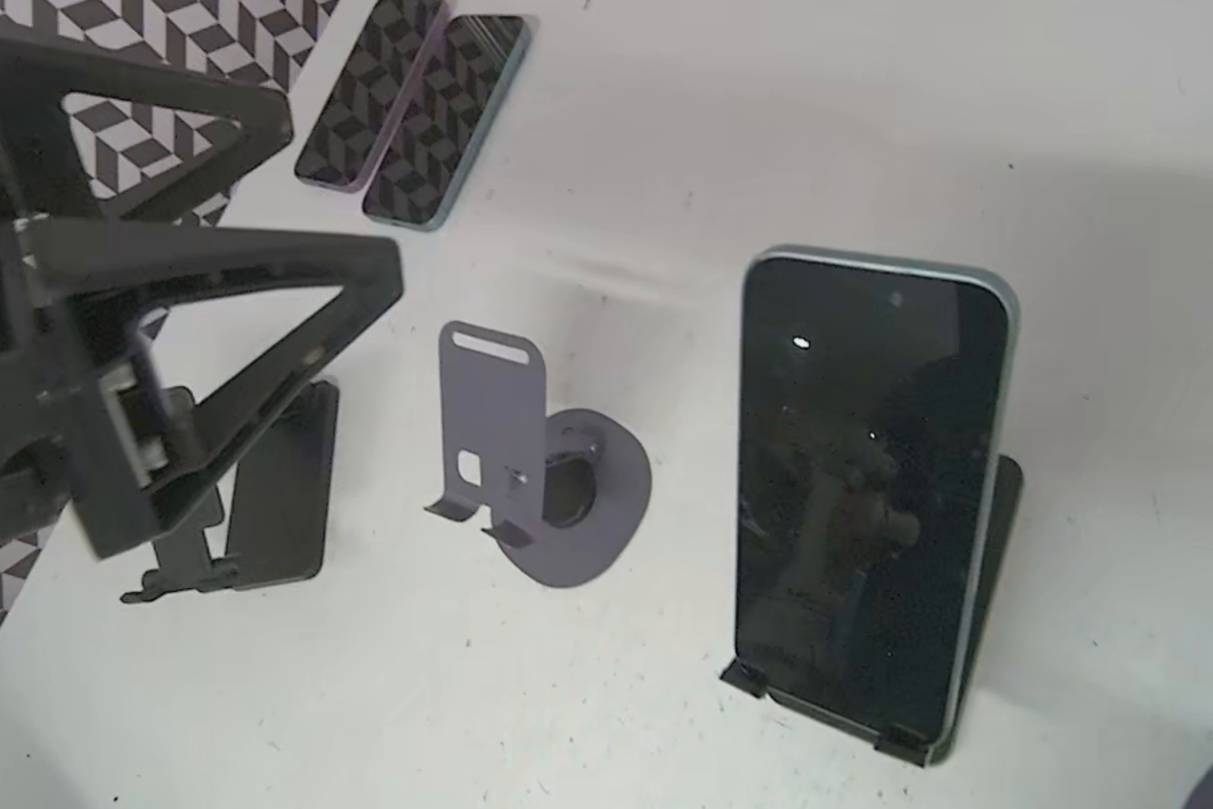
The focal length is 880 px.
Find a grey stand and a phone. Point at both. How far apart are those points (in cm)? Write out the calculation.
Grey stand: pixel (591, 499), depth ≈ 42.9 cm
Phone: pixel (874, 361), depth ≈ 23.8 cm
Offset across the image ≈ 7.8 cm
Depth offset = 42.9 - 23.8 = 19.1 cm
Straight-line distance = √(offset across the image² + depth offset²) = √(7.8² + 19.1²) = 20.6 cm
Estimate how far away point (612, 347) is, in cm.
45.7
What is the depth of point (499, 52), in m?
0.57
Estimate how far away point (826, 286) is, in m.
0.24
